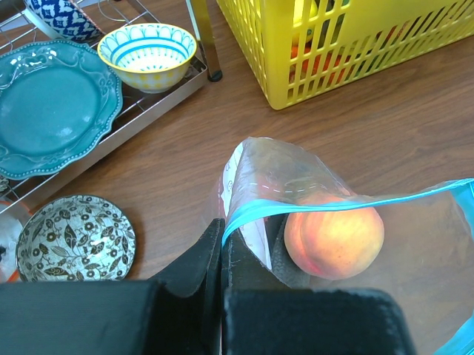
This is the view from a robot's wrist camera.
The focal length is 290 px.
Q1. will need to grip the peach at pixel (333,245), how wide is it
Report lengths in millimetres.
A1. 54 mm

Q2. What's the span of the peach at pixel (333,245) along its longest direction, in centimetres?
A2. 7.7 cm

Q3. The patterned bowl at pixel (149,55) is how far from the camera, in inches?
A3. 16.1 in

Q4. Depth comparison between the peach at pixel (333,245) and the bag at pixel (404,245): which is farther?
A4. the bag

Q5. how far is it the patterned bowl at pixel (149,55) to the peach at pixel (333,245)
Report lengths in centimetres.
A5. 35.8 cm

